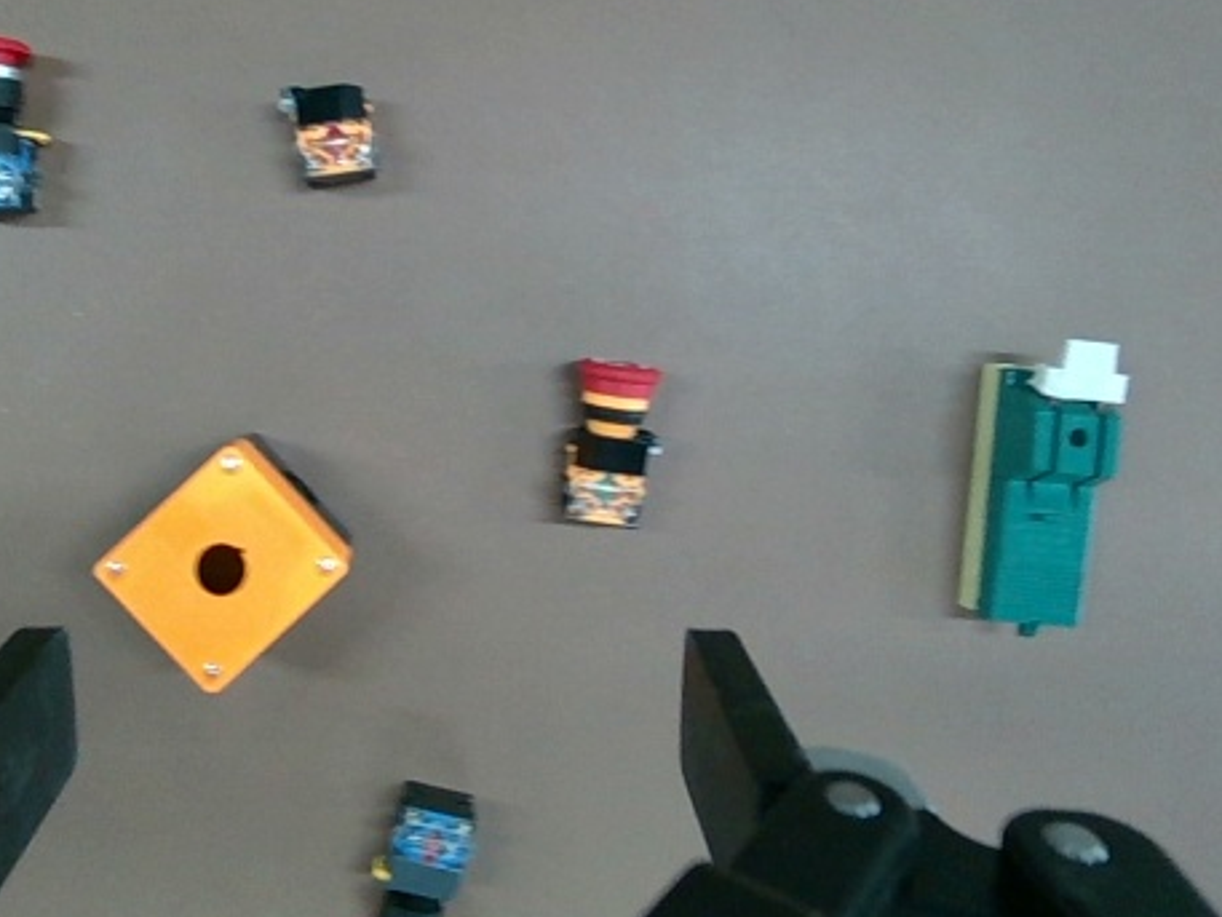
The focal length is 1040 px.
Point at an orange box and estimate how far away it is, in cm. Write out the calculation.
Location: (239, 552)
Endpoints: (169, 498), (289, 627)
Size in the image = √((289 - 169)² + (627 - 498)²) = 176 px
True size ≈ 7.3 cm
Distance from the camera = focal length × true size / size in the image = 1040 × 7.3 / 176 = 43.1 cm
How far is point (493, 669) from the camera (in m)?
0.495
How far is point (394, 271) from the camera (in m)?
0.496
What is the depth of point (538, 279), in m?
0.500
